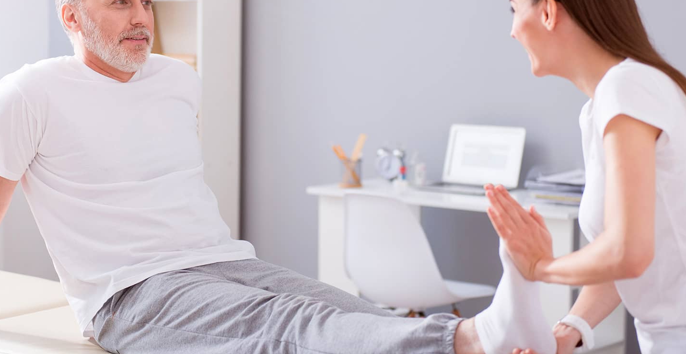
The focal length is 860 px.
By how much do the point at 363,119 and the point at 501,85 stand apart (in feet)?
2.05

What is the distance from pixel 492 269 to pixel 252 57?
1.45 metres

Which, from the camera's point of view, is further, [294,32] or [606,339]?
[294,32]

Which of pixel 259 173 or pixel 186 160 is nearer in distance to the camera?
pixel 186 160

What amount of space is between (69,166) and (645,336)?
1170 mm

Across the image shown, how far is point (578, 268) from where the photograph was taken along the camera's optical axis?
3.89 ft

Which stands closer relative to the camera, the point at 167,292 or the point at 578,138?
the point at 167,292

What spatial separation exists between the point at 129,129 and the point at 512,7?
897 millimetres

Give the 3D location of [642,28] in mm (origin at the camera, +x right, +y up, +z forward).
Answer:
(442, 219, 1288)

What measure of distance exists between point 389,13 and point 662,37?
3.46ft

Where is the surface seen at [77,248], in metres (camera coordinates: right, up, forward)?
(-0.55, -0.15, 1.79)

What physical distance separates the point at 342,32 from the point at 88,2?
5.83 ft

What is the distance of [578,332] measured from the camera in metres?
1.41

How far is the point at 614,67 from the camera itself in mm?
1217

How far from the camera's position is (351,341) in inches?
57.0

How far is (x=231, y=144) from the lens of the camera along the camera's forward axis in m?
3.86

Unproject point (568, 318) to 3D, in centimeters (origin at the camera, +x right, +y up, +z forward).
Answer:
(37, -23, 144)

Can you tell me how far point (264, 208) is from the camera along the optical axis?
391 cm

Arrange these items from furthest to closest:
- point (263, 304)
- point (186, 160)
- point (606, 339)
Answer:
point (606, 339) → point (186, 160) → point (263, 304)

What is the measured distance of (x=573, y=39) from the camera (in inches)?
50.5

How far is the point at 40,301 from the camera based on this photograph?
7.06 ft

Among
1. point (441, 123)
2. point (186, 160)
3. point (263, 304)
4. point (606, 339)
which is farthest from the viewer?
point (441, 123)

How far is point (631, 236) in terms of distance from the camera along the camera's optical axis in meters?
1.13
